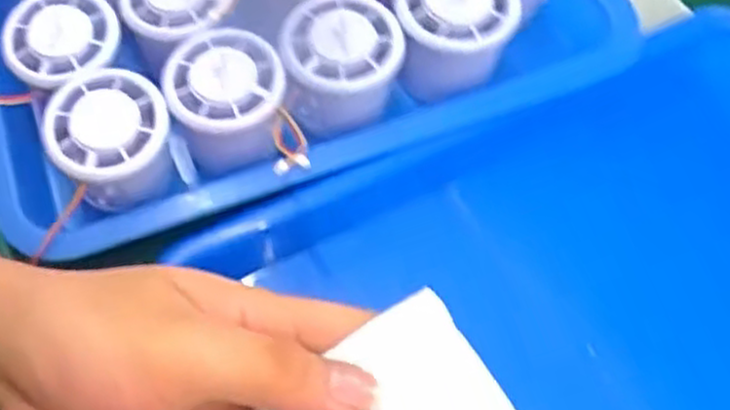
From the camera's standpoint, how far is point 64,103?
0.332 metres

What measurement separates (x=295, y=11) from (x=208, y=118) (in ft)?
0.234

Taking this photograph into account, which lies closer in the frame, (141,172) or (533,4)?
(141,172)

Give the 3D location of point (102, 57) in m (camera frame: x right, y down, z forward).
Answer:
(-0.125, -0.070, 0.348)

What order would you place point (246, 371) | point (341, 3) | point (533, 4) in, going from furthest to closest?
point (533, 4)
point (341, 3)
point (246, 371)

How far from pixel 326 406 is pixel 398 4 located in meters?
0.206

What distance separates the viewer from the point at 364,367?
26.1 cm

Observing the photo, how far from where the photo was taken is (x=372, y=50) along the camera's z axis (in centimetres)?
35.8

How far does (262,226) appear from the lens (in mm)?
357

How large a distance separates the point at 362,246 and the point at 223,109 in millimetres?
98

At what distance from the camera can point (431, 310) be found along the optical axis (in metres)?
0.258

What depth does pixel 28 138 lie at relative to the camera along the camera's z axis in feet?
1.412

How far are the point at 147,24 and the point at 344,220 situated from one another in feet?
0.443

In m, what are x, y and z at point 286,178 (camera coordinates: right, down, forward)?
(-0.037, -0.012, 0.357)

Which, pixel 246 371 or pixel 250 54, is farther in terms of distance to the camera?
pixel 250 54

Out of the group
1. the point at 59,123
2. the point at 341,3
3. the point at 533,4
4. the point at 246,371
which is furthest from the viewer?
the point at 533,4

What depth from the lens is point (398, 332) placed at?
260mm

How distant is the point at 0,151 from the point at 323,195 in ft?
0.711

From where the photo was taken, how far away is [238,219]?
0.354 metres

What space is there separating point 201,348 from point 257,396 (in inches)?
0.92

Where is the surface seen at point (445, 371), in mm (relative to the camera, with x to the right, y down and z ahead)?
(24, 52, 258)

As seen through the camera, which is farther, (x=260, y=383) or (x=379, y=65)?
(x=379, y=65)

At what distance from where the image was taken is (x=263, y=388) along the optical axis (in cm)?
24.2
